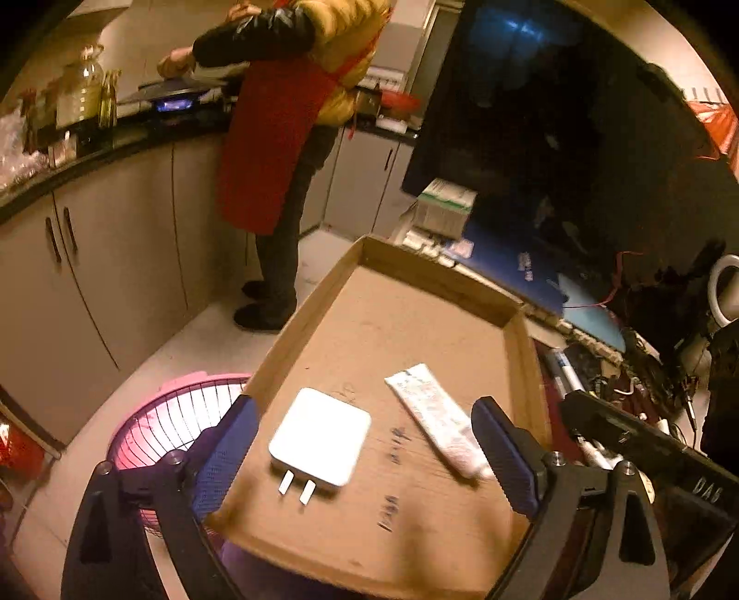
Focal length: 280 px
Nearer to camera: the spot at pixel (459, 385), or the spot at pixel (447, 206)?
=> spot at pixel (459, 385)
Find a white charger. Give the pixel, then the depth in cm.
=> (319, 442), 13.6 cm
